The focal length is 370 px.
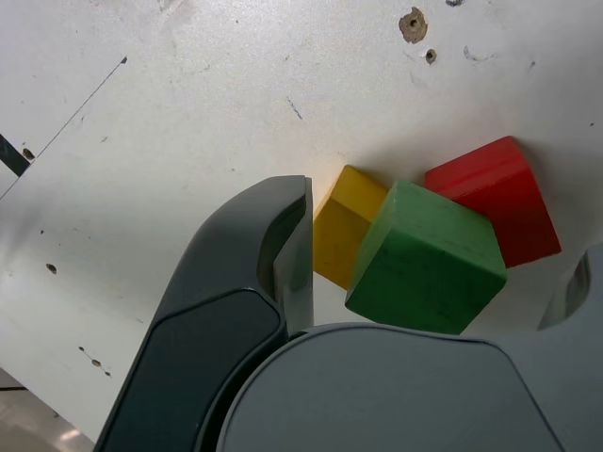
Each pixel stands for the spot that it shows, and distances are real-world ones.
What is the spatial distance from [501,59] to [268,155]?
0.374 ft

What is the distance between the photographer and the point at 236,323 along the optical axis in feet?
0.228

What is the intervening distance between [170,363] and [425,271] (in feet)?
0.266

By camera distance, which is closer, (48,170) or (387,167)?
(387,167)

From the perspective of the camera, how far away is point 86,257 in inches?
11.23

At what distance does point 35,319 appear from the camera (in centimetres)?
35.5

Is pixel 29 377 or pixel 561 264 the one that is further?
pixel 29 377

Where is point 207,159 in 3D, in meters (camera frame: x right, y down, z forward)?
(-0.051, -0.038, 0.208)

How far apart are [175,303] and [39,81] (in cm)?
21.3

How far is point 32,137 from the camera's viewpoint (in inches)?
9.31

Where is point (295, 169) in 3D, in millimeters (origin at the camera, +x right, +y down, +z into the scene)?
(-2, -31, 196)

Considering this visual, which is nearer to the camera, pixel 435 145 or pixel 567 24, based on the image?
pixel 567 24

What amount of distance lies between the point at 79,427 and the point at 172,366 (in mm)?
523

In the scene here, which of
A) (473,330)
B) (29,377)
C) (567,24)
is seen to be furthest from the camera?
(29,377)

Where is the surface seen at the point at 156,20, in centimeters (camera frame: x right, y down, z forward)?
(-6.9, -10.0, 17.6)

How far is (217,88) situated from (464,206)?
0.130 m

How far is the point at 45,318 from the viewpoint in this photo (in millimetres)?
350

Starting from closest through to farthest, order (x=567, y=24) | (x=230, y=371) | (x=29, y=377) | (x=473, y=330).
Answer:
(x=230, y=371) < (x=567, y=24) < (x=473, y=330) < (x=29, y=377)

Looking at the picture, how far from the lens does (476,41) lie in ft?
0.476

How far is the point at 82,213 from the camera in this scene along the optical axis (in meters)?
0.260

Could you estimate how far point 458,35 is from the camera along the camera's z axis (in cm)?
14.6

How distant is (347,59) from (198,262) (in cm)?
12.2

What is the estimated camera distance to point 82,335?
0.347 meters
